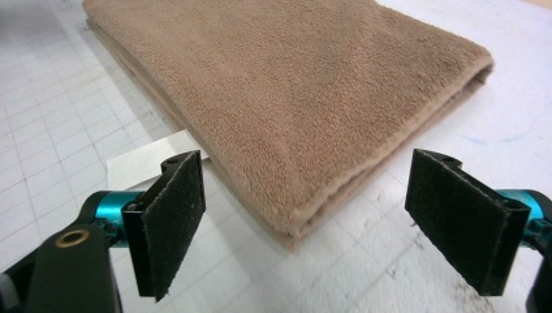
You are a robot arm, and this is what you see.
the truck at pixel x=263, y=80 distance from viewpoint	Truck not visible.
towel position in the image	x=287, y=84
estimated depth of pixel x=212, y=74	22.3 centimetres.
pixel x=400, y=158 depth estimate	18.6 centimetres.
